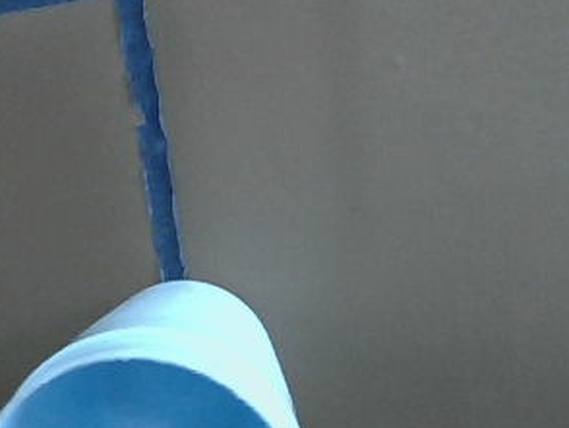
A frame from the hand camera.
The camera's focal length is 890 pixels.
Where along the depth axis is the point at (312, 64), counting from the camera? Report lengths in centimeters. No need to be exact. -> About 28cm from the camera.
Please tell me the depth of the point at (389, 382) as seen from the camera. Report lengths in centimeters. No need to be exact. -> Roughly 30cm.
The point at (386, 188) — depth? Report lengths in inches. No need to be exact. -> 11in from the camera.
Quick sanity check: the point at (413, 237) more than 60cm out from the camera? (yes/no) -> No
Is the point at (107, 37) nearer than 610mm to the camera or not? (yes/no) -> Yes
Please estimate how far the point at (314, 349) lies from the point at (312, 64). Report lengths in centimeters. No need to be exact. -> I'd say 9cm.
